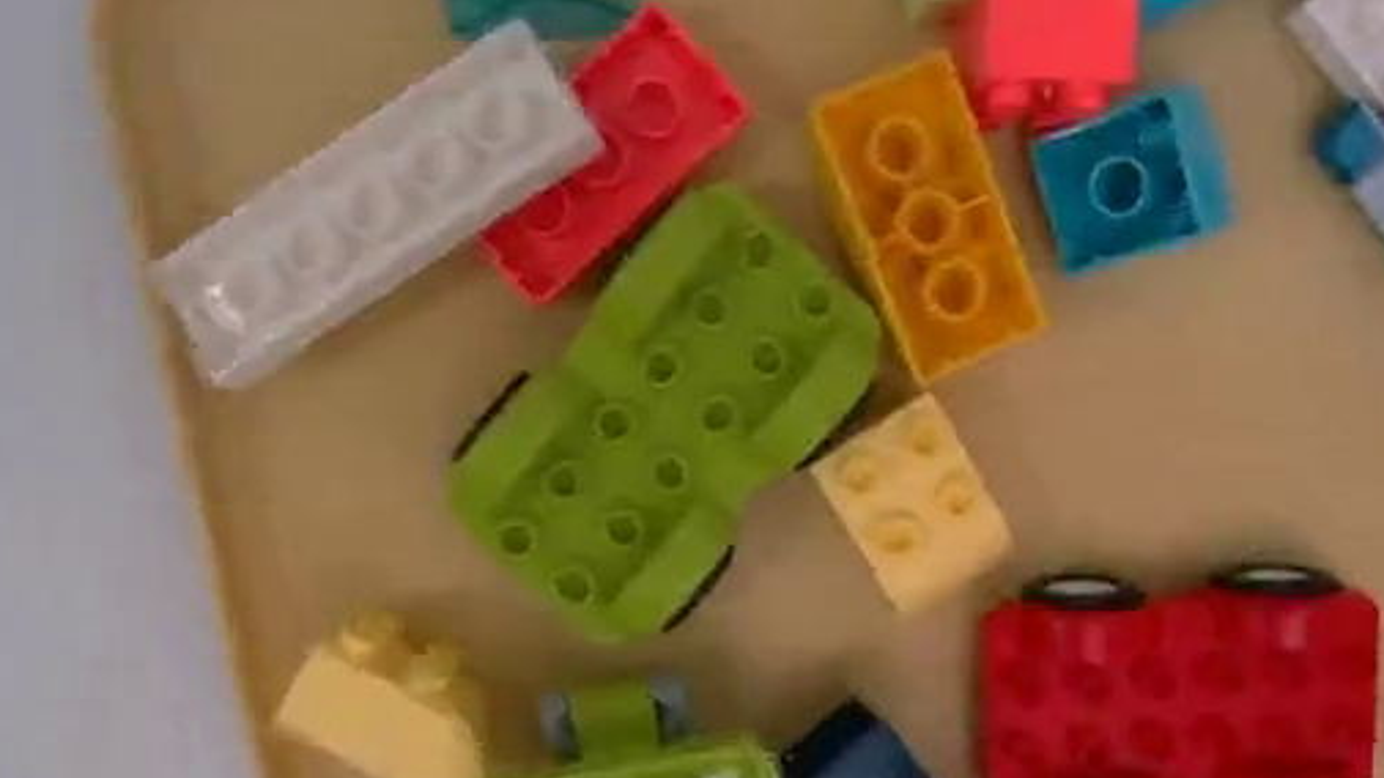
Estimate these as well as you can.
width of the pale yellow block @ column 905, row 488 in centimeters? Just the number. 3.1
